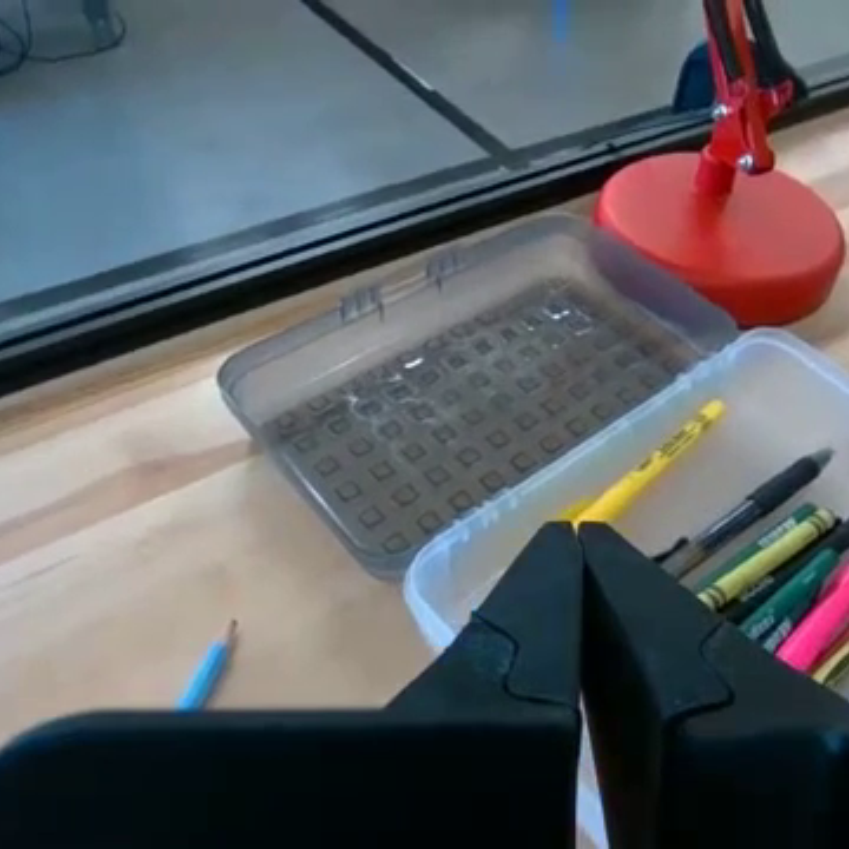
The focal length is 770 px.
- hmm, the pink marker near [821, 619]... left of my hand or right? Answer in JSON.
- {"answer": "right"}
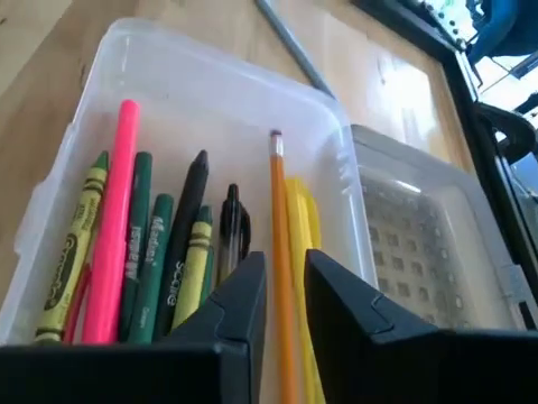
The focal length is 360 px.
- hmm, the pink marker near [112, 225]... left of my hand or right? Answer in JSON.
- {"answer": "left"}
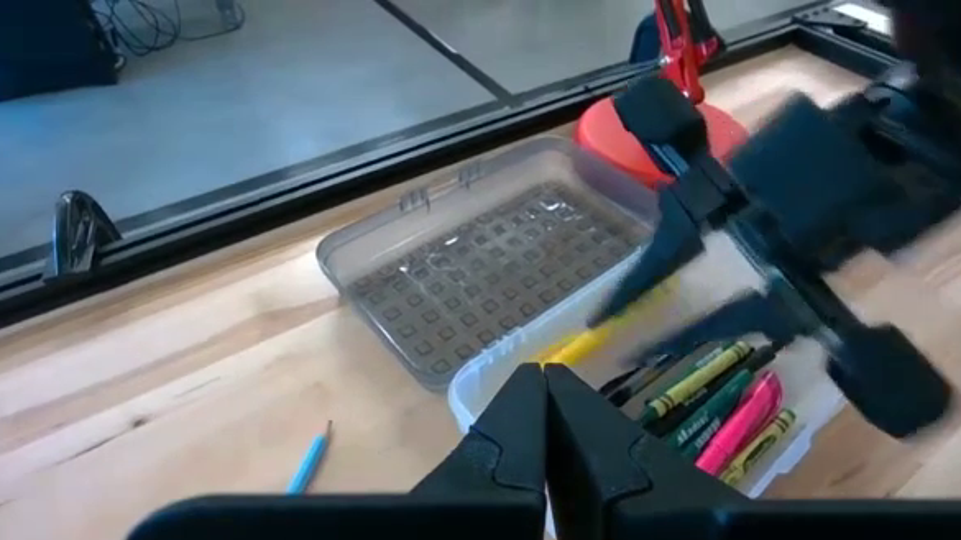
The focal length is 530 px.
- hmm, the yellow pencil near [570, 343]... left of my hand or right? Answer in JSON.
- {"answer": "right"}
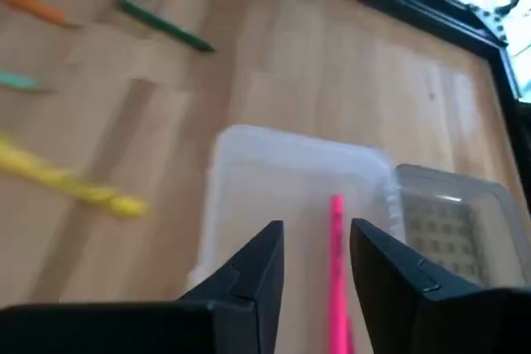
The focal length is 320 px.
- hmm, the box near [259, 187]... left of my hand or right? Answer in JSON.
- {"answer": "left"}
